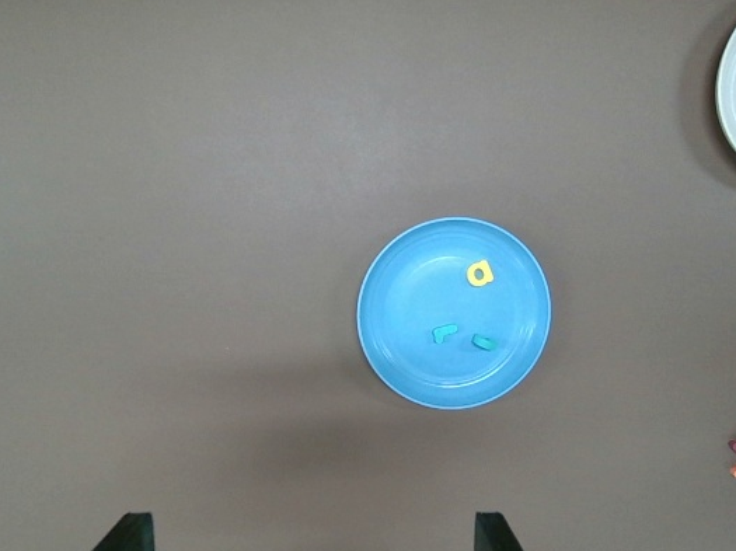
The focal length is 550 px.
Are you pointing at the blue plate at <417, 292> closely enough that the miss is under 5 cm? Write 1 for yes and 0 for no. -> 0
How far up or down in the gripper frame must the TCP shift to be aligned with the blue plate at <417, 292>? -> up 54 mm
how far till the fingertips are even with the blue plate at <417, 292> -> 406 mm
